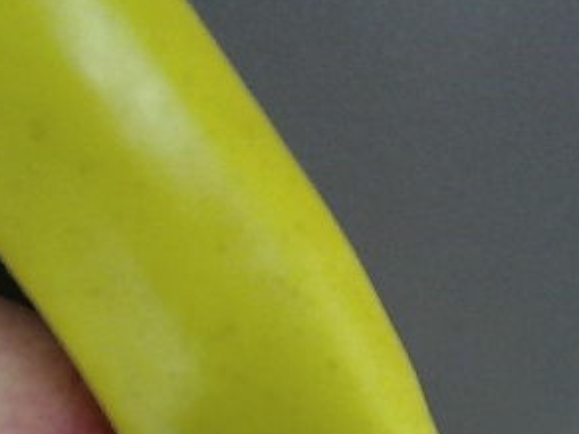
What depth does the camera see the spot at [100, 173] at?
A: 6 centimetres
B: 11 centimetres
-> B
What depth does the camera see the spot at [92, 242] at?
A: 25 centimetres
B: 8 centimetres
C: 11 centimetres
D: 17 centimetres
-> C
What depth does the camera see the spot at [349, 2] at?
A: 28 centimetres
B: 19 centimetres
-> B
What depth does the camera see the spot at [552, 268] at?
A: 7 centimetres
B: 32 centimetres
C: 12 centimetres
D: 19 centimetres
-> D
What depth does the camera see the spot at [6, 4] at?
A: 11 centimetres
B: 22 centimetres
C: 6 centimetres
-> A
